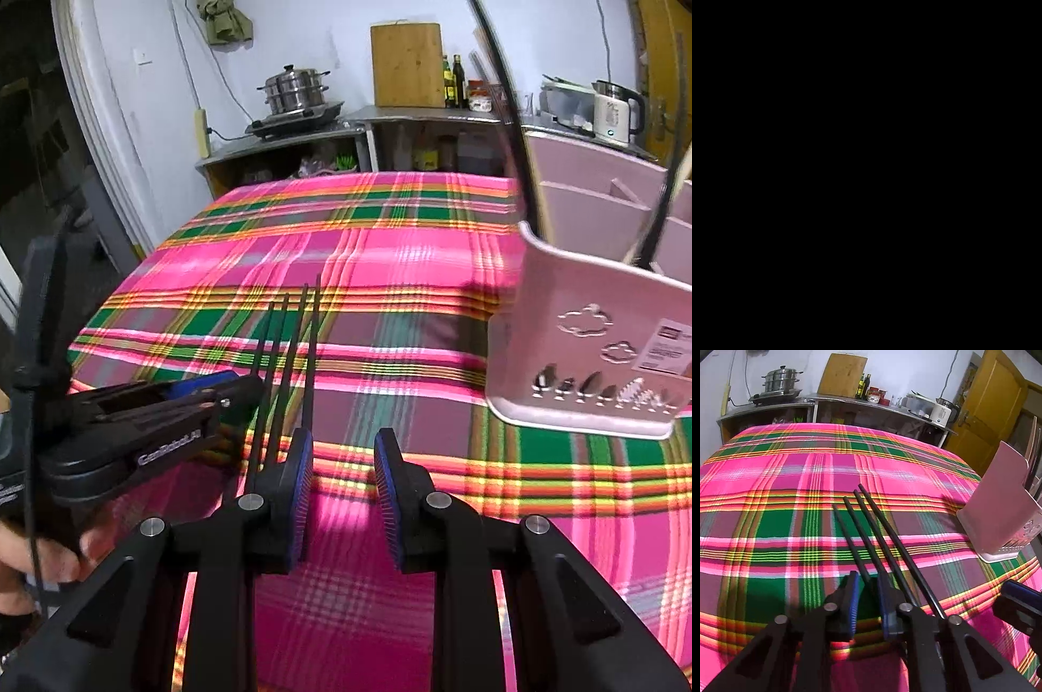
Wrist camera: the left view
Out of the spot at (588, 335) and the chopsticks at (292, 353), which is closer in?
spot at (588, 335)
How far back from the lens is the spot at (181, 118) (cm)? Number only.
98.9
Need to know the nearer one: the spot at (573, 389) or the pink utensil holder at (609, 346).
pink utensil holder at (609, 346)
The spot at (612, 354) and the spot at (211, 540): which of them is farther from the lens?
spot at (612, 354)
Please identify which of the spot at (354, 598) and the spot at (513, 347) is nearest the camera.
spot at (354, 598)
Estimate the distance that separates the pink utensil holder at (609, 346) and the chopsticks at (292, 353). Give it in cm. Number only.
20.3
